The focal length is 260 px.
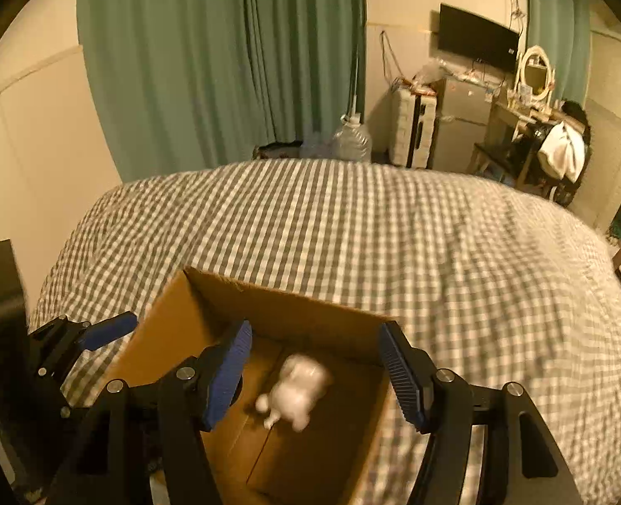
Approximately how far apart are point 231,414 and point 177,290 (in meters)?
0.147

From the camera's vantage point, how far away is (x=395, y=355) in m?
0.094

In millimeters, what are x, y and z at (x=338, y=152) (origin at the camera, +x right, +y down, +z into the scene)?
(186, -674, 1639)

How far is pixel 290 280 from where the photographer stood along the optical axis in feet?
1.106

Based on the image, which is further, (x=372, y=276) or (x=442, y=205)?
(x=442, y=205)

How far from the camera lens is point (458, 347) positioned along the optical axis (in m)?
0.237

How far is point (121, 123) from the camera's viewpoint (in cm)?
70.4

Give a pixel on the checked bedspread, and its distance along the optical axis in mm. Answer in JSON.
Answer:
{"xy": [357, 235], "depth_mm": 384}

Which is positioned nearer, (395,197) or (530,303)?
(530,303)

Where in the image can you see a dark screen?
(476, 38)

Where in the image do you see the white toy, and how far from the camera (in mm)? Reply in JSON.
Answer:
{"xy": [295, 391], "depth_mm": 223}

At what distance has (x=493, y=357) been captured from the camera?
20.7cm

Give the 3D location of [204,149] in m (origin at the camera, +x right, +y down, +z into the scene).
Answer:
(-0.631, -0.613, 1.349)

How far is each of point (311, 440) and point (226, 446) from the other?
0.093m

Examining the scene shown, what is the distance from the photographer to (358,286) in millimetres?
325

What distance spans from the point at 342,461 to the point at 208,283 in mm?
228

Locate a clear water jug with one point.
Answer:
(351, 139)

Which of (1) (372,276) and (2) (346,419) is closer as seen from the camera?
(2) (346,419)

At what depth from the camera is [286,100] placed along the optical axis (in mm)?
1950

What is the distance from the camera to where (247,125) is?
186.6 cm

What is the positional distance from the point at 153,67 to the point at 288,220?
1097mm
